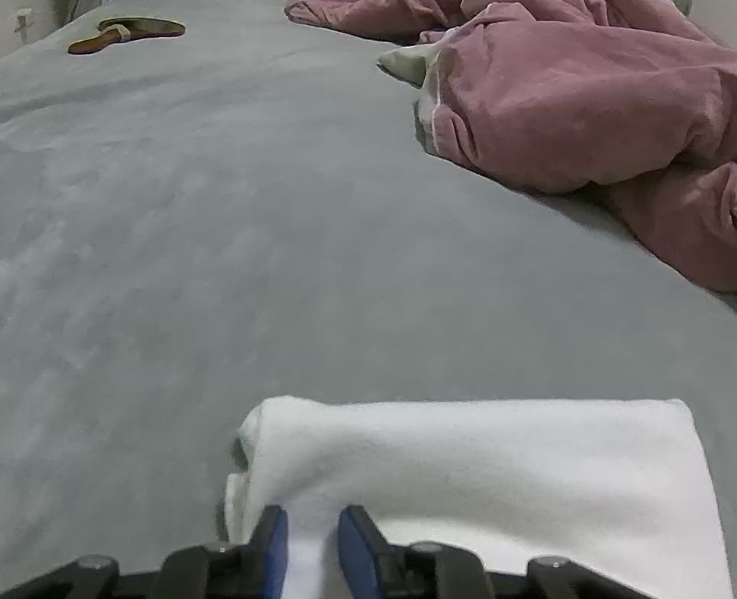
Please tell me the depth of the crumpled pink quilt located at <646, 121> as seen from the camera. I need it in cm. 40.1
Estimate the distance between the camera and the point at <257, 62>. I need it in cm. 64.3
Any idea how far the crumpled pink quilt located at <646, 121> is from the point at <257, 62> (cm)? 44.9
is the folded white garment located at <465, 477> behind the grey bedspread located at <39, 265> depth-wise No.
Find the depth of the point at <257, 18>. I need it in cm. 95.4
Of the point at <191, 179> and the point at <188, 115>, which has the smaller depth? point at <191, 179>
Compared to the point at <514, 203>, how much farther from the lens is the point at <169, 1> (cm)? 51.7
Estimate the true distance between the point at <540, 205> and the point at <169, 1>. I need it in cm. 88.2
